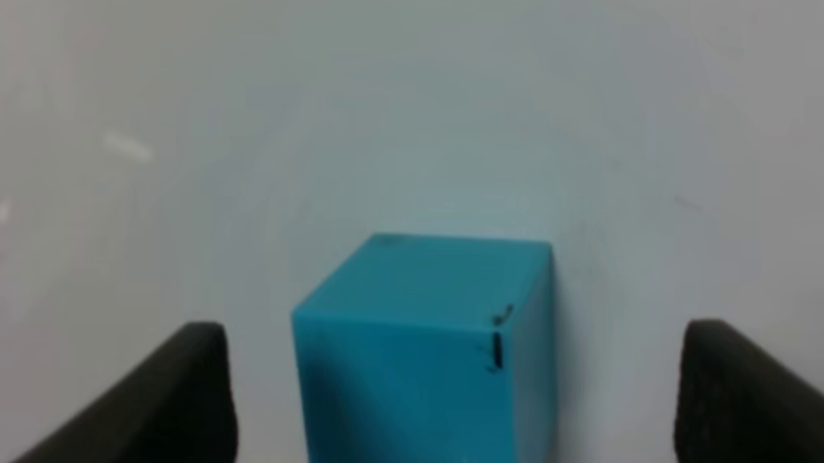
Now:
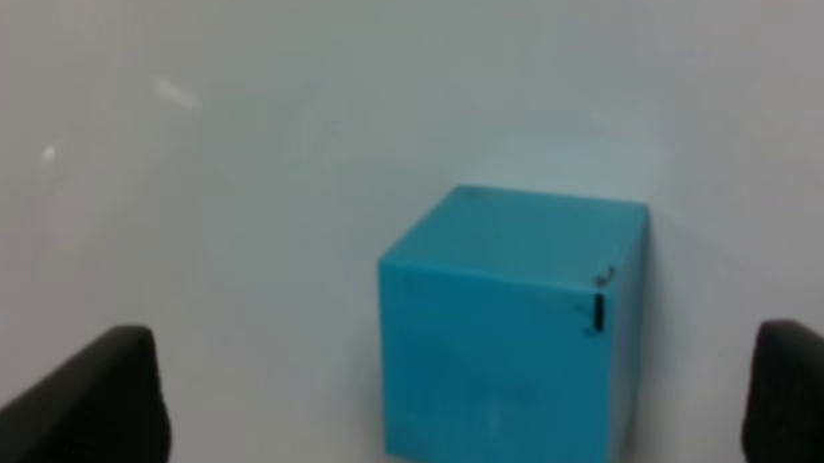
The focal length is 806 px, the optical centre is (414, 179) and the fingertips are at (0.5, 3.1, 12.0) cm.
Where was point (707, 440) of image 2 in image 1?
[622, 458]
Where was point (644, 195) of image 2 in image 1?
[547, 233]
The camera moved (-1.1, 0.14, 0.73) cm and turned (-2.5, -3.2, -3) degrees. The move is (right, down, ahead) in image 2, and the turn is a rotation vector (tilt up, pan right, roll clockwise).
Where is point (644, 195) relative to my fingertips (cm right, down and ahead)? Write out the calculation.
Same point in image 1: (547, 233)
Lens distortion: small
Without the rotation = (547, 233) rotated by (2.5, 3.2, 3) degrees = (591, 206)
Disparity in x = 591 − 644 = -53 px
Pixels from centre = 591 − 414 = 177 px
Depth = (focal length × move right − pixels from centre × move ahead) ÷ disparity = (806 × (-1.1) − 177 × 0.73) ÷ (-53) = (-886.6 − 129.21) ÷ (-53) = -1015.81 ÷ (-53) = 19.2 cm
Right of the camera = (x − centre x) × depth ÷ focal length = (644 − 414) × 19.2 ÷ 806 = 5.5 cm
Down from the camera = (y − centre y) × depth ÷ focal length = (195 − 179) × 19.2 ÷ 806 = 0.4 cm
Offset = (right, down, depth) − fingertips = (5.5, 0.4, 19.2) − (0.5, 3.1, 12.0) = (5.0, -2.7, 7.2) cm
Between the fingers? no
